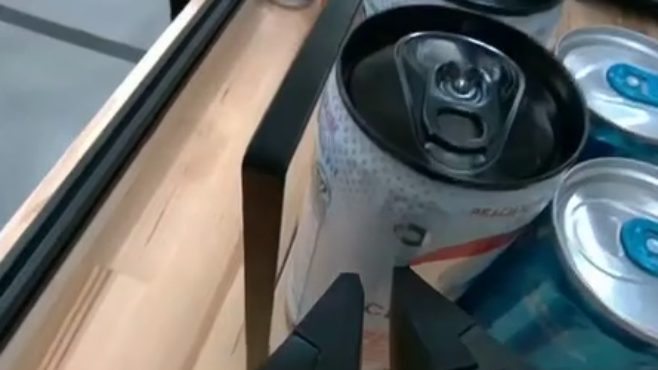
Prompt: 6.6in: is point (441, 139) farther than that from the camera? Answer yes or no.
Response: No

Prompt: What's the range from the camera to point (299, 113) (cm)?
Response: Roughly 11.8cm.

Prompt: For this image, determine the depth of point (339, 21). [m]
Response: Roughly 0.140m from the viewpoint.

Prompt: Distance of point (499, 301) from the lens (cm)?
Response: The camera is 12.9cm from point (499, 301).

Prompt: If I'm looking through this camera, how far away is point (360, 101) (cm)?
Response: It's about 9.9cm away.

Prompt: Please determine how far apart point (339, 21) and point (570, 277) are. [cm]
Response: Around 9.1cm, point to point.

